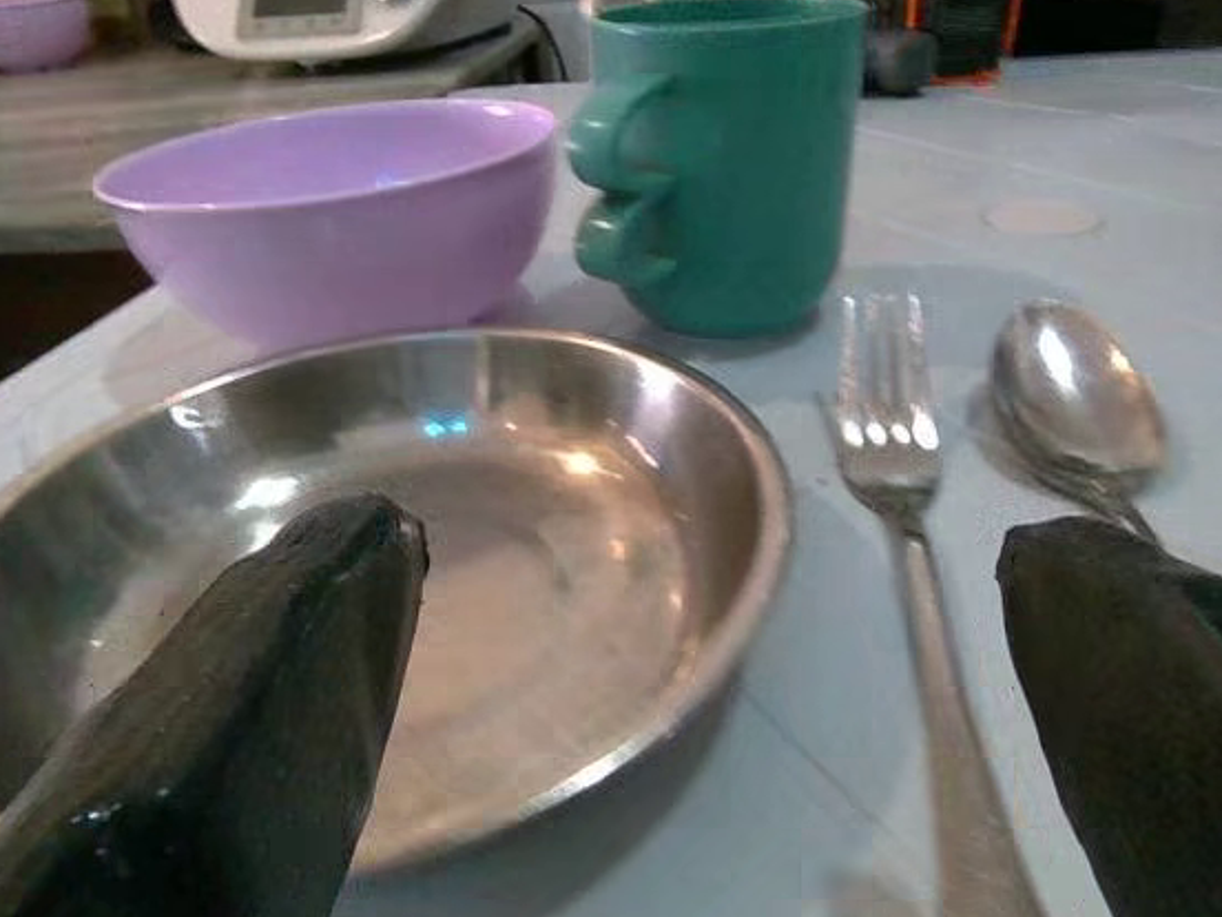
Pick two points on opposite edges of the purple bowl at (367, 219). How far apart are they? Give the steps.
Actual size ≈ 12.0 cm
Opposite edges: (133, 252), (550, 195)
Apparent size = √((550 - 133)² + (252 - 195)²) = 421 px
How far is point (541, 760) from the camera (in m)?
0.155
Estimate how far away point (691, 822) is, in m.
0.145
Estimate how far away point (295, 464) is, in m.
0.222
